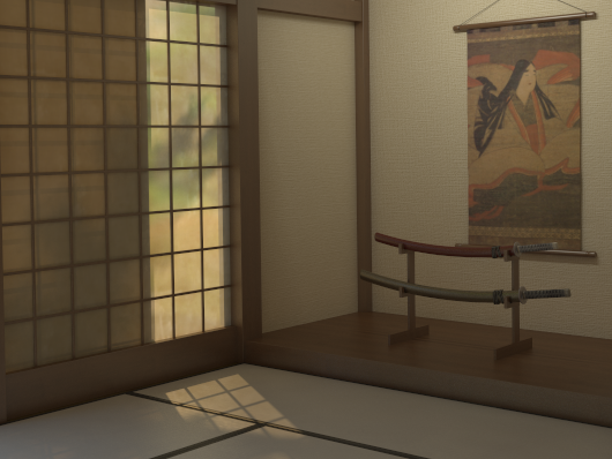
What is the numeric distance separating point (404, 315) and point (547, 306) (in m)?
1.06

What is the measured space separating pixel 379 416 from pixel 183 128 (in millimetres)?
2066

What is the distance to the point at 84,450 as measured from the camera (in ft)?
14.9

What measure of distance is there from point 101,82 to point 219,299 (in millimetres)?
1618

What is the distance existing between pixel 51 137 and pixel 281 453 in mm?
2035

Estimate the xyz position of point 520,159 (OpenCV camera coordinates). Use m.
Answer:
(1.37, -0.45, 6.74)

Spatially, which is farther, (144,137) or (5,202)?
(144,137)

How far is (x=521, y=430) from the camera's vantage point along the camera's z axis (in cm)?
495

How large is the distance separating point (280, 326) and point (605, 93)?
8.22 ft

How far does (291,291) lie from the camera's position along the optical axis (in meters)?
6.91

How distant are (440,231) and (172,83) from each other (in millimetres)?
2259

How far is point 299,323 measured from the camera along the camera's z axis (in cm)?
699

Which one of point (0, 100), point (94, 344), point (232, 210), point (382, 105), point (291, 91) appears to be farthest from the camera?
point (382, 105)

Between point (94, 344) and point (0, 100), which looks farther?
point (94, 344)

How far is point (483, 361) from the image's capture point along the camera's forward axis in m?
5.85

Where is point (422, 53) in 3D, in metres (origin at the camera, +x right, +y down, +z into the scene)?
(0.80, -1.22, 7.14)

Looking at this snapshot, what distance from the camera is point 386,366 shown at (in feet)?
19.1

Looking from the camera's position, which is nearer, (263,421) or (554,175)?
(263,421)

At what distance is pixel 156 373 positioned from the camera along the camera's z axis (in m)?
5.89

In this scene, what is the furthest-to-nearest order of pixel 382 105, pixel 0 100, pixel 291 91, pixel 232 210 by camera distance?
pixel 382 105
pixel 291 91
pixel 232 210
pixel 0 100

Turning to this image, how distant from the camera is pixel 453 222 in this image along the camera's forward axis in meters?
7.10

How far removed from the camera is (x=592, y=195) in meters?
6.50

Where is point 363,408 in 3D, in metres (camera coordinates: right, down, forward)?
(0.28, 0.91, 5.32)
